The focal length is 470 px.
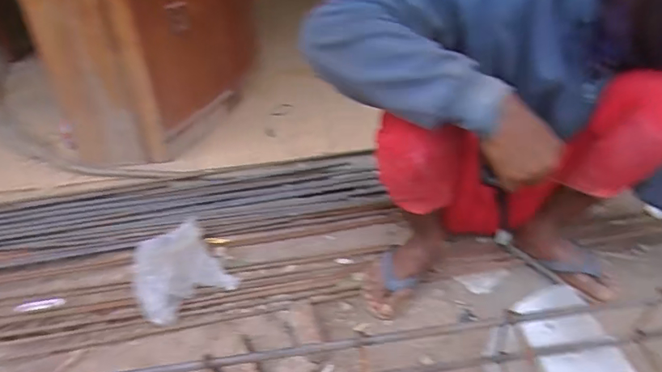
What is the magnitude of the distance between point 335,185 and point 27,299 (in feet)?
2.402

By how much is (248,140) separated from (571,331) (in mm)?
1057

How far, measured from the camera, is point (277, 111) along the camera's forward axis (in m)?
1.587

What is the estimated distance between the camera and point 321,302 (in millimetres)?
925

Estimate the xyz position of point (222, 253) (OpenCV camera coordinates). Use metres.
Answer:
(-0.241, 0.149, 1.039)

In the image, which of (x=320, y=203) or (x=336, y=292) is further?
(x=320, y=203)

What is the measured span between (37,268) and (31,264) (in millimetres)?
26

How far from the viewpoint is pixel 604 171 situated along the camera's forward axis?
0.705 meters

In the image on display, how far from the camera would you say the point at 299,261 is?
1.030m

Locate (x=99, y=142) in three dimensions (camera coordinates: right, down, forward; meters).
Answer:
(-0.630, -0.118, 1.280)

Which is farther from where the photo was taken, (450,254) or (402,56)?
(450,254)

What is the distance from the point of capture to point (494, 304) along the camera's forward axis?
883mm

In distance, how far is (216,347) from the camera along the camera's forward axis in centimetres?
84.1

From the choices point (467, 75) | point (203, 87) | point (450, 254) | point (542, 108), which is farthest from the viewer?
point (203, 87)

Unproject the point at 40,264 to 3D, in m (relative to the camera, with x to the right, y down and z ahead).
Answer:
(-0.680, 0.183, 1.098)

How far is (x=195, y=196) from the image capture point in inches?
47.16

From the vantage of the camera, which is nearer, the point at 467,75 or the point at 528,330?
the point at 467,75

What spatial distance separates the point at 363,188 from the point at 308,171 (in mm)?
174

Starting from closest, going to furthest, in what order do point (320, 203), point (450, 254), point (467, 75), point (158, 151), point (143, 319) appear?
point (467, 75) → point (143, 319) → point (450, 254) → point (320, 203) → point (158, 151)

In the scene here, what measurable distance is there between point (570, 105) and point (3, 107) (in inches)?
76.08

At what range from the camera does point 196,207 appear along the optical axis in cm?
114.6

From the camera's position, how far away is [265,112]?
158.4 cm

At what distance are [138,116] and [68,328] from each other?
1.913 ft
